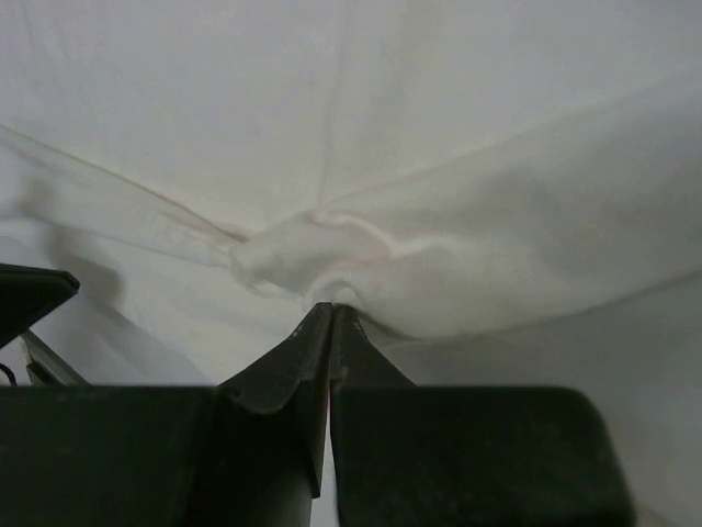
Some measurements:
Work out how far point (253, 270) is from point (585, 38). I need it in cm.
14.4cm
Estimate the real-world distance between point (205, 257) and point (598, 377). I need it in cm.
17.8cm
Could you estimate how far point (585, 38) is from the camera? I need it in cm.
10.0cm
Please report the distance between the lens and point (253, 270). I need it in cm.
19.1cm
Of point (70, 347) and point (221, 115), which sits deeper in the scene?
point (70, 347)
Are the camera and point (649, 321) separated by more than 20cm? (Y/N)
N
